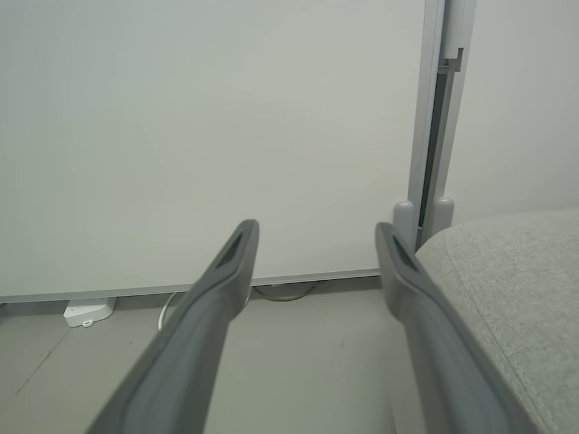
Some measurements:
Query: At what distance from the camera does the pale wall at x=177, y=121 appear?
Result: approx. 19.4in
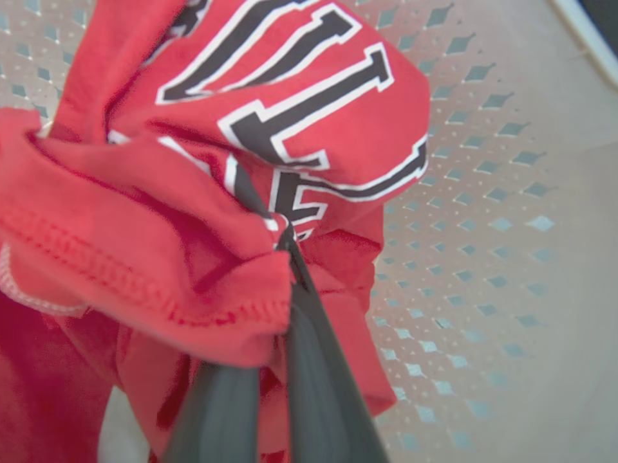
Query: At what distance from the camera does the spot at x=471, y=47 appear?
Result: approx. 4.2in
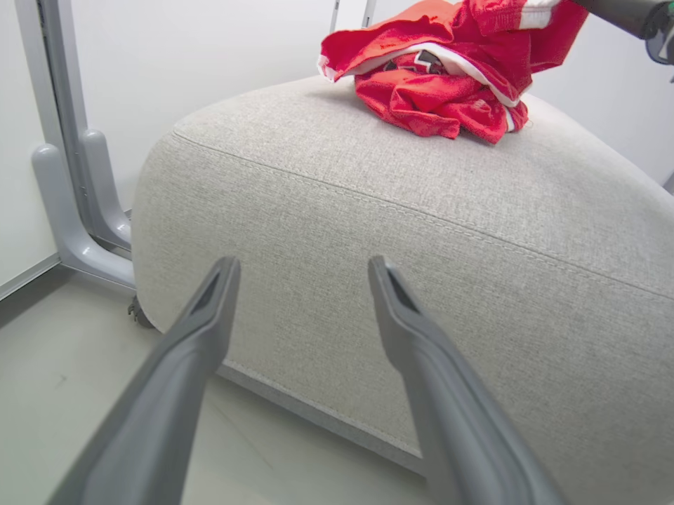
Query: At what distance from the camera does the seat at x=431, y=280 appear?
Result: approx. 9.6in
